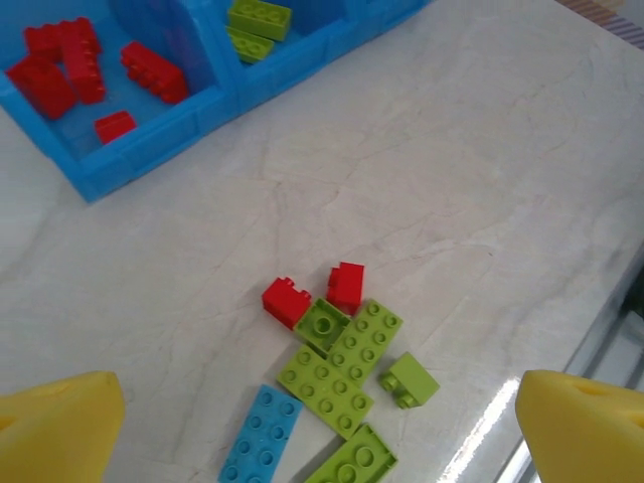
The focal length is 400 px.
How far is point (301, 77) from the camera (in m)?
0.395
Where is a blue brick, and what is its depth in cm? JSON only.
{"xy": [265, 433], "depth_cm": 25.6}
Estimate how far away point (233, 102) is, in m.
0.348
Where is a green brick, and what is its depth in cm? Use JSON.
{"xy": [340, 405], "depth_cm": 26.7}
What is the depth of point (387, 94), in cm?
42.6
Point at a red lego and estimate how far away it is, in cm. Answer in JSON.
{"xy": [287, 304], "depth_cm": 28.4}
